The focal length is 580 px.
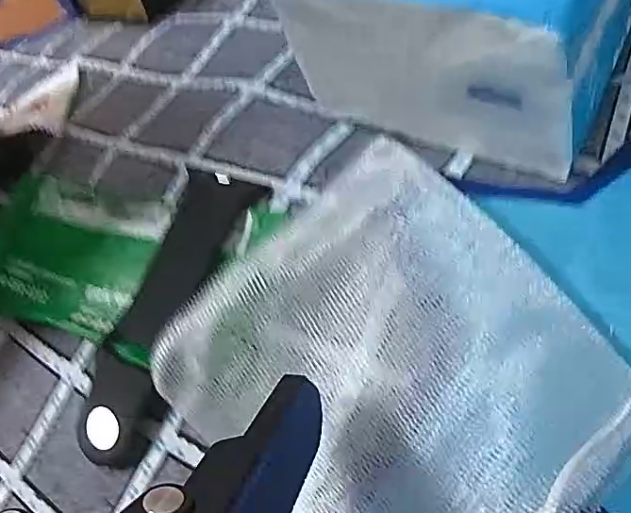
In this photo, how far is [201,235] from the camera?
0.174 meters

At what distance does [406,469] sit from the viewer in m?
0.120

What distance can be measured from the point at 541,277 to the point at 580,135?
4.4 cm

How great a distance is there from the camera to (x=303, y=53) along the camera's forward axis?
6.77 inches

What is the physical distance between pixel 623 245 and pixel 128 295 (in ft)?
0.469

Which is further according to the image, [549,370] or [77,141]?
[77,141]

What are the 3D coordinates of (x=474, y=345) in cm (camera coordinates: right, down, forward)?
(3.6, 2.1, 13.0)

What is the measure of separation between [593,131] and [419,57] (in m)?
0.059

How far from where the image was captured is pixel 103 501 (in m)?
0.142

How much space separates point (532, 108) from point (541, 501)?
0.094 m

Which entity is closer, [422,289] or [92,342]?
[422,289]

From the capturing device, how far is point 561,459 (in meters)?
0.107

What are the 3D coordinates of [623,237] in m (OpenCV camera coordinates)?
(0.077, -0.005, 0.132)

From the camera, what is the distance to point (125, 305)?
17.3 centimetres

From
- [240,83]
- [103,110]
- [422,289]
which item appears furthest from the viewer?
[103,110]

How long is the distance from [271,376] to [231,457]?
57 mm

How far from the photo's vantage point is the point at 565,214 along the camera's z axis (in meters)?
0.142

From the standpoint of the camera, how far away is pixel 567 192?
0.479ft

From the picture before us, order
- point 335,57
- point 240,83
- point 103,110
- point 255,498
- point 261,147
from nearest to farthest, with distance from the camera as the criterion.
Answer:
point 255,498 → point 335,57 → point 261,147 → point 240,83 → point 103,110

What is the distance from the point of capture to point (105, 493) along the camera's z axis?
0.470 feet

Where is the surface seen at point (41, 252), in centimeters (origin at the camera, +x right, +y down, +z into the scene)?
(-10.2, -0.1, 19.7)

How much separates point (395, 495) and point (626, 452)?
50 millimetres

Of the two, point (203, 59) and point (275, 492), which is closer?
point (275, 492)
